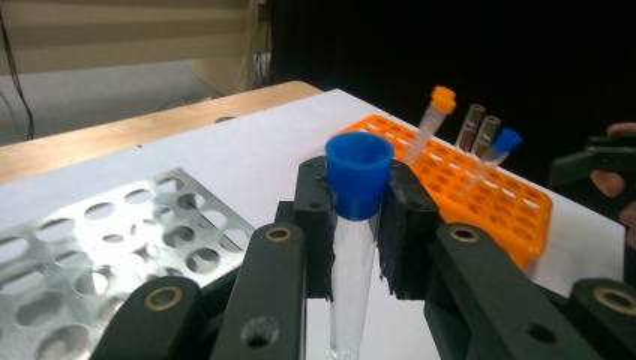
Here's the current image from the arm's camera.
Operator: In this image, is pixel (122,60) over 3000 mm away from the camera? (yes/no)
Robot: no
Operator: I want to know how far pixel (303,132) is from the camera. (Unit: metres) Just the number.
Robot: 0.484
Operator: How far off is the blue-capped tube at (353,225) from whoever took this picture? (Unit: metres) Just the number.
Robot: 0.095
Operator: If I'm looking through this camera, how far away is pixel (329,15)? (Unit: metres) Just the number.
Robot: 1.359
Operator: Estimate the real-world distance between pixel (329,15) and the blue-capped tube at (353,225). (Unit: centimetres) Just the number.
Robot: 144.7
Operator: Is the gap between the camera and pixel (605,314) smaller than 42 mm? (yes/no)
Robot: no
